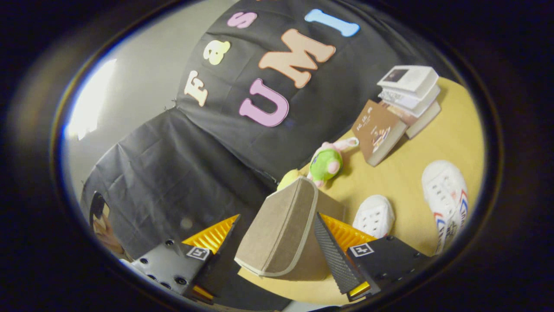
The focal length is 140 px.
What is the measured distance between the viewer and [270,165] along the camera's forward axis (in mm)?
1087

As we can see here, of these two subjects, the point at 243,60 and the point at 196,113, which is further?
the point at 196,113

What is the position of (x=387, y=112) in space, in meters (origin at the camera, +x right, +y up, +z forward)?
(0.330, 0.174, 0.321)

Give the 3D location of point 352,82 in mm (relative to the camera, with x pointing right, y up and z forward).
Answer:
(383, 480, 564)

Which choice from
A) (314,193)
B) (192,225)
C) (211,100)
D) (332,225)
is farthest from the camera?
(211,100)

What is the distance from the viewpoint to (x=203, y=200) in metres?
0.755

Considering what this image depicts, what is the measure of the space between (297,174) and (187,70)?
1.307 metres

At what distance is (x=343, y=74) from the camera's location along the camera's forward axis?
21.89 inches

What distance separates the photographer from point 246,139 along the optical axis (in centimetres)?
101.4

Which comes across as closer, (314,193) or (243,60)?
(314,193)

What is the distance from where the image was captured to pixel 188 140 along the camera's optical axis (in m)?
0.943

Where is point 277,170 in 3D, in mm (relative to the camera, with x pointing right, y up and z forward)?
(-23, -84, 1098)

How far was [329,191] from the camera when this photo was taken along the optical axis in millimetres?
480

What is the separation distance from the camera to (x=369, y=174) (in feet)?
1.173

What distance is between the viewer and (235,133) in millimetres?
1012

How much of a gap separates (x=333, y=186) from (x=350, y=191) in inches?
3.84

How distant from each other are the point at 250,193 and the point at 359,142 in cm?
78.3

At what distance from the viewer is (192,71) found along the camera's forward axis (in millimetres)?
763

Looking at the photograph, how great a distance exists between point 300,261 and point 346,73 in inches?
34.00

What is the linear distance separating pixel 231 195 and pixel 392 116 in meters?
0.953

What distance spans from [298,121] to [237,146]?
0.514 meters

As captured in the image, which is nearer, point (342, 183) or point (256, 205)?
point (342, 183)

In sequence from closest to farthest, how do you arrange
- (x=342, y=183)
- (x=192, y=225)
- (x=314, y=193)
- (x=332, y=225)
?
1. (x=332, y=225)
2. (x=314, y=193)
3. (x=342, y=183)
4. (x=192, y=225)
